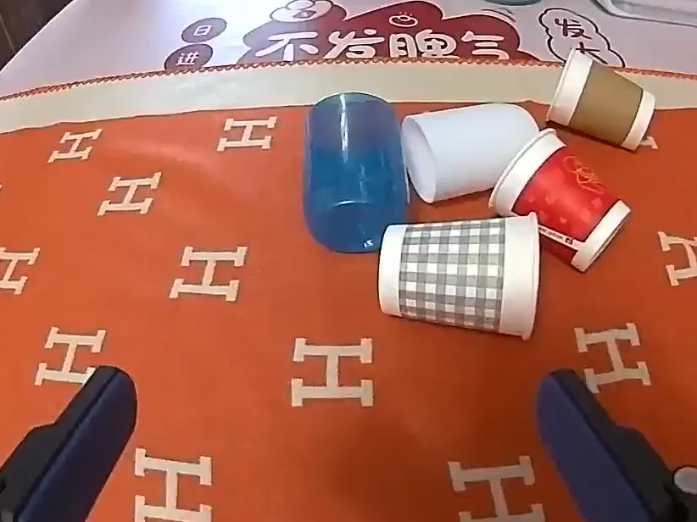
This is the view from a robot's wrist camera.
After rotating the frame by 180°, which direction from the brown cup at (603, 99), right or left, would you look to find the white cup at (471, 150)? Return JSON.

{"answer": "right"}

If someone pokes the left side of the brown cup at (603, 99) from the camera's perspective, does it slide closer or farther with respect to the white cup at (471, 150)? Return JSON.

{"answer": "farther"}

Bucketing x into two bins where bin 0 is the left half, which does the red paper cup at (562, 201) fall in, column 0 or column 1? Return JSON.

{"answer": "column 1"}

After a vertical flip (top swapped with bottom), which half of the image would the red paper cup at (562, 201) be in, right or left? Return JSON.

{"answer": "right"}

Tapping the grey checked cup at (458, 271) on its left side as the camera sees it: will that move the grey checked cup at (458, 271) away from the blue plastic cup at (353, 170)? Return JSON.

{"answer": "yes"}

